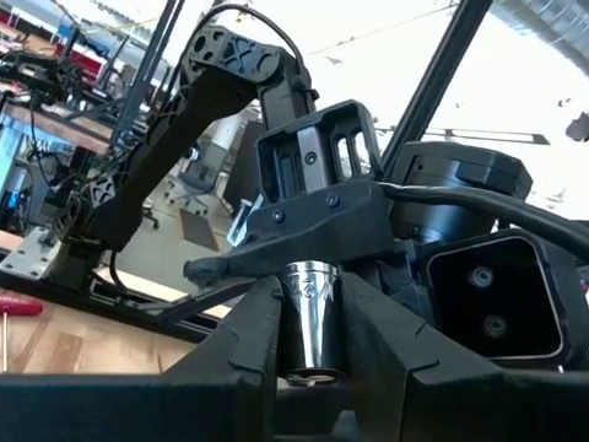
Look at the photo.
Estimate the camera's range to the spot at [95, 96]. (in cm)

259.3 cm

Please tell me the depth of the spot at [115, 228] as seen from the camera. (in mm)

506 mm

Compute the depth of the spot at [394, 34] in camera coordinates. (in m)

3.600 m

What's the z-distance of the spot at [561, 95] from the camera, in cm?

352.9 cm

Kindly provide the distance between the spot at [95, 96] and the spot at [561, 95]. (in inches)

148.7 in

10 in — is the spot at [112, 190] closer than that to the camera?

no

